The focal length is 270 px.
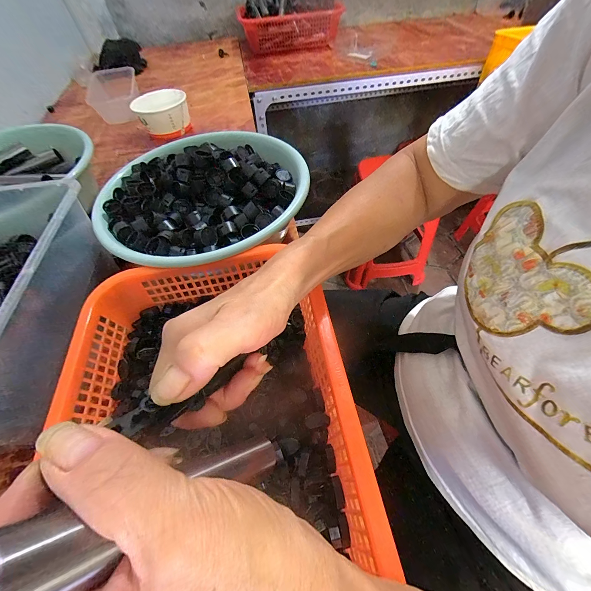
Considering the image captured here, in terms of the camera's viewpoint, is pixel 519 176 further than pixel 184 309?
No

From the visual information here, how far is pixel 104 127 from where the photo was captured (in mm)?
731

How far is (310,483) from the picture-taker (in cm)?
22.5

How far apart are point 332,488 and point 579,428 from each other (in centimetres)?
16.9

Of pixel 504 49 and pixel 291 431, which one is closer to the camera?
pixel 291 431

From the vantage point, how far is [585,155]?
0.17 meters

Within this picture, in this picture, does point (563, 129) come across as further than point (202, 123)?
No

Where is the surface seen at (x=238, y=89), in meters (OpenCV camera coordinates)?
(-0.177, -0.637, 0.840)

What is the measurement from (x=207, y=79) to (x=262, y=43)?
0.25m

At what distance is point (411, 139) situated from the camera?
1.67 metres

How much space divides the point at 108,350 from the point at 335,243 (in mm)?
263

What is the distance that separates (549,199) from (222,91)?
96.6 cm

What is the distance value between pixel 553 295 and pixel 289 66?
1085 mm

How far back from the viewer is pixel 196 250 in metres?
0.34

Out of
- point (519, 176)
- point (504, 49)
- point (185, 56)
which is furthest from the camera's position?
point (185, 56)

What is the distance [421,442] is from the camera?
0.29 m

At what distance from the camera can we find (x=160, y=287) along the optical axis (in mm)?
326

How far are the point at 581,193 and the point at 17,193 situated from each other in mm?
549

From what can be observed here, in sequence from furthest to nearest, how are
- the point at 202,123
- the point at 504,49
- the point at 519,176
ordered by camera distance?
the point at 504,49
the point at 202,123
the point at 519,176

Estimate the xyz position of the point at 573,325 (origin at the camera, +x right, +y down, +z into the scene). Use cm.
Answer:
(16.9, 1.8, 16.5)

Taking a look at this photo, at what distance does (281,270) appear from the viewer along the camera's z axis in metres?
0.20

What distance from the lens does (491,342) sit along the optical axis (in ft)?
0.67

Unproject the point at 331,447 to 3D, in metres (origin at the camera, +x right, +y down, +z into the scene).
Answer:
(0.031, 0.132, 0.235)
